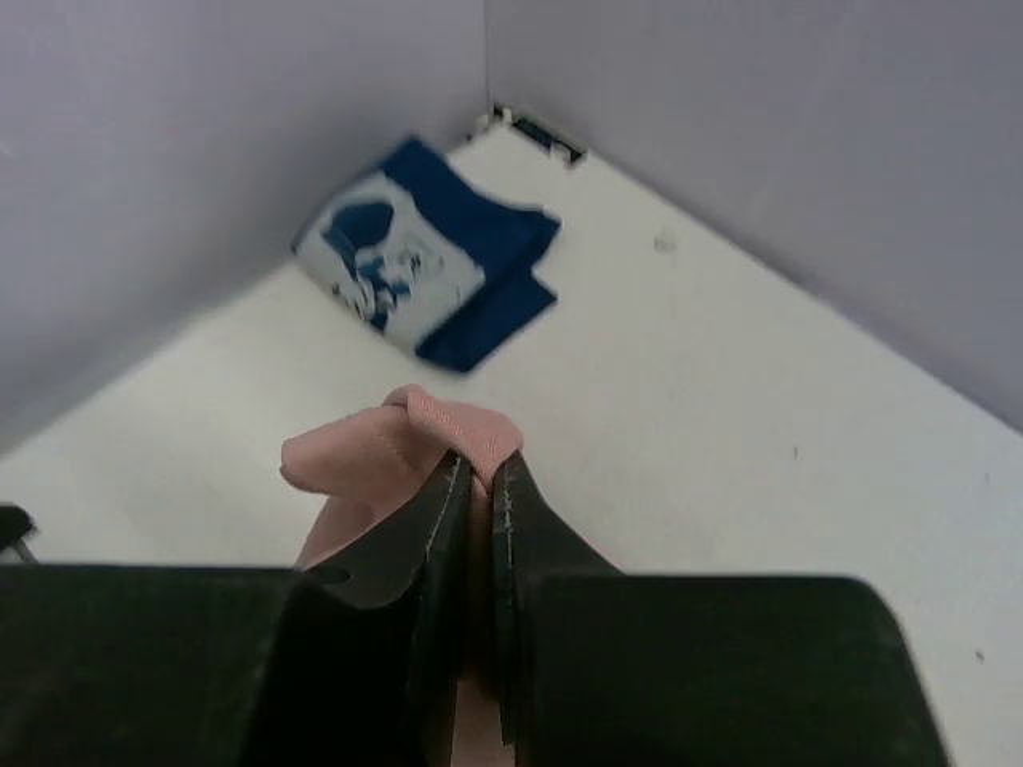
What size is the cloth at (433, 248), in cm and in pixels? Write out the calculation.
Actual size ≈ 21.8 cm
Edge pixels: (355, 182), (523, 323)
Size in the image = √((523 - 355)² + (323 - 182)²) = 219 px
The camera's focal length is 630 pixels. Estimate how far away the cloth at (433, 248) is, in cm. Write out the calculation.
Depth = focal length × actual size / size in the image = 630 × 21.8 / 219 = 62.7 cm
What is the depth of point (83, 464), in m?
0.526
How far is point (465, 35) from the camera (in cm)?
73.2
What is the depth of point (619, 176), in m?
0.692
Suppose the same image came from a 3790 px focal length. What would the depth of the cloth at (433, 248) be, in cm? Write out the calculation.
Depth = focal length × actual size / size in the image = 3790 × 21.8 / 219 = 377.3 cm
